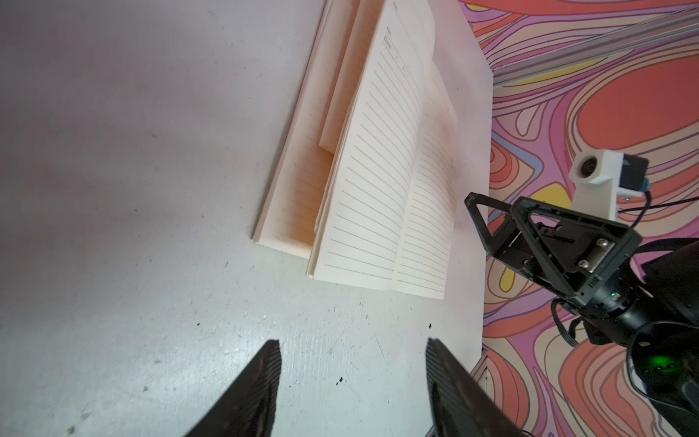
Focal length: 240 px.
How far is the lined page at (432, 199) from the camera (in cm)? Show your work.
Actual size ≈ 29.8 cm
Edge pixels: (416, 294), (450, 101)
Size in pixels = √((450 - 416)² + (294 - 101)²) = 196 px
Distance from the camera = focal length · actual size / size in pixels = 240 · 29.8 / 196 = 36.5 cm
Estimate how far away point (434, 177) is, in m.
0.364
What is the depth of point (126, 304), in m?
0.120
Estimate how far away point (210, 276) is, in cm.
14.8
